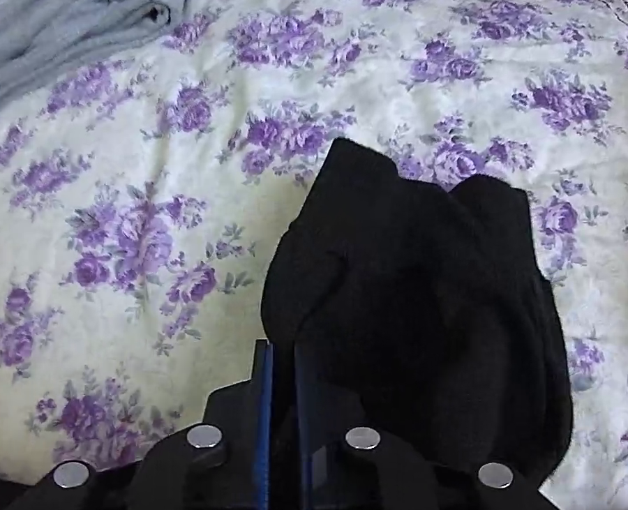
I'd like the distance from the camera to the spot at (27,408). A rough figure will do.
around 152 millimetres
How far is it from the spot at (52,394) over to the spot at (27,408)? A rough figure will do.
around 16 millimetres
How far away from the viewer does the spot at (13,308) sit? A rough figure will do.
around 181 millimetres
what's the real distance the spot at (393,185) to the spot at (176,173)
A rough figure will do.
around 113 millimetres
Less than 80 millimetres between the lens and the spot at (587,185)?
no
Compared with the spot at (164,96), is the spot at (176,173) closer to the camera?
yes
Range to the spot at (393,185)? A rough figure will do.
around 175 millimetres
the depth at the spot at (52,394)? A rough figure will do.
around 156 millimetres
